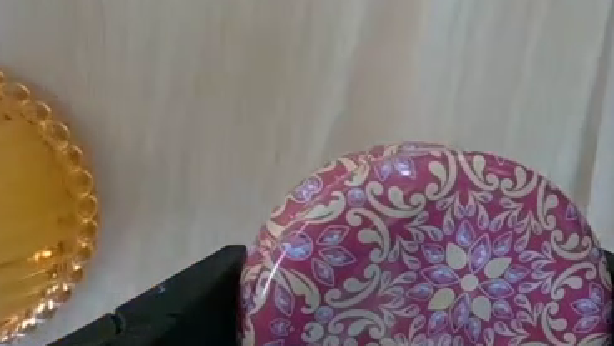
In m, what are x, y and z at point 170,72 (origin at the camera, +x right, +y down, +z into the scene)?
(-0.064, -0.048, 0.267)

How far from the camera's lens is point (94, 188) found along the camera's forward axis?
0.268 metres

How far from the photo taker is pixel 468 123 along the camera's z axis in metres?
0.275

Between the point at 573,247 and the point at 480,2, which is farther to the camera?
the point at 480,2

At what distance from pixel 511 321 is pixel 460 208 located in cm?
1.9

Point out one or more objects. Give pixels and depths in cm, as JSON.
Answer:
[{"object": "pink patterned round holder", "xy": [425, 308], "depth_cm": 7.7}]

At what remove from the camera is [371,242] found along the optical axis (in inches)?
3.05

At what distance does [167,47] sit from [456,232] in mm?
217

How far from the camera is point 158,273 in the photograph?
0.915 ft

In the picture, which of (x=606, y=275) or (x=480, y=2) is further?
(x=480, y=2)

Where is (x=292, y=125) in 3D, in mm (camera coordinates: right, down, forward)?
(-7, -23, 272)

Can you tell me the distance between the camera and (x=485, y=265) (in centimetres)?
7.8

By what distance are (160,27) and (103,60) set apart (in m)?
0.030

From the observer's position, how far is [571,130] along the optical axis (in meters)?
0.277

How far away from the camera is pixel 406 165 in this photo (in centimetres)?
8.1

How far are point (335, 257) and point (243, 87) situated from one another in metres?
0.202

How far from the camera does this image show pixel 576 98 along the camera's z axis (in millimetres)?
275
